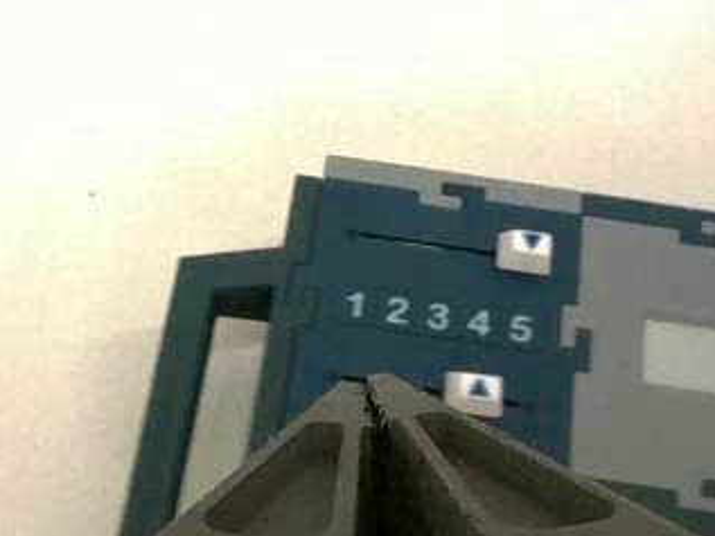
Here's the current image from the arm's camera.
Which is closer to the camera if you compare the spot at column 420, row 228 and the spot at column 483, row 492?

The spot at column 483, row 492

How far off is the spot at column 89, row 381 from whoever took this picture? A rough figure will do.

43 cm

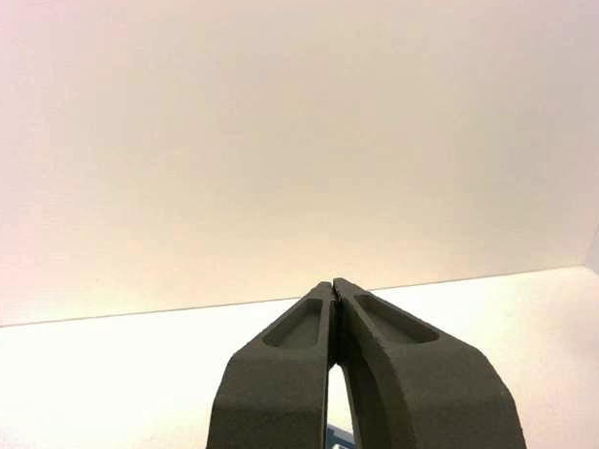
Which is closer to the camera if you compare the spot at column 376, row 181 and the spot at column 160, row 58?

The spot at column 160, row 58

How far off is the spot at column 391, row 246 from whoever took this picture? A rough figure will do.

77 cm

